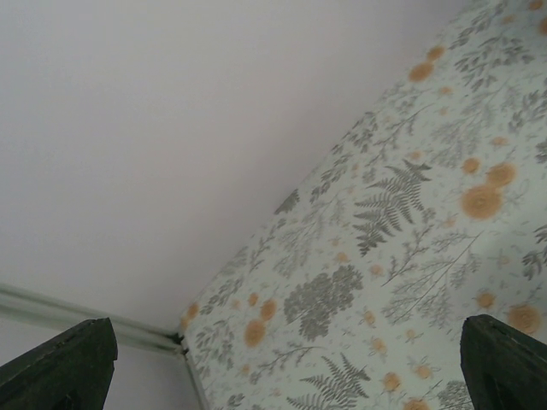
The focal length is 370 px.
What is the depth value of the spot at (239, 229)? ~65.0 cm.
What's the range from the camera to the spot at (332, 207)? ~58.4 cm.
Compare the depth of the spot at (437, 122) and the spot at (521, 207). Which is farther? The spot at (437, 122).
